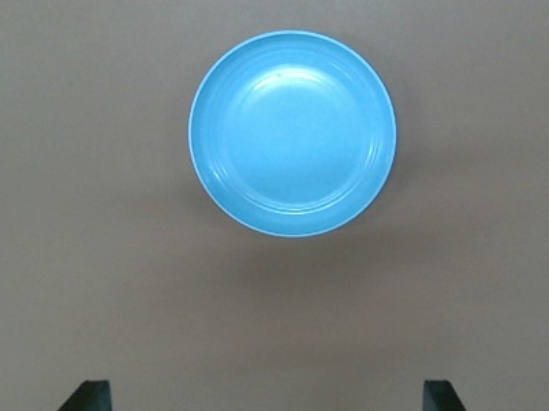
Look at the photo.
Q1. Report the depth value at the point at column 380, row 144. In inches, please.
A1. 19.8 in from the camera.

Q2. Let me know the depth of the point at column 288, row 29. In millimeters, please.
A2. That's 499 mm.

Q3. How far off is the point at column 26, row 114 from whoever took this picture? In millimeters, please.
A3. About 537 mm.

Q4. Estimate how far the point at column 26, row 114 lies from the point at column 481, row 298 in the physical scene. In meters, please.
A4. ~0.504 m

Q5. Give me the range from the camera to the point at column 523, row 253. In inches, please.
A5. Its depth is about 21.1 in.

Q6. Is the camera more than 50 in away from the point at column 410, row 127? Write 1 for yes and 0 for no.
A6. 0

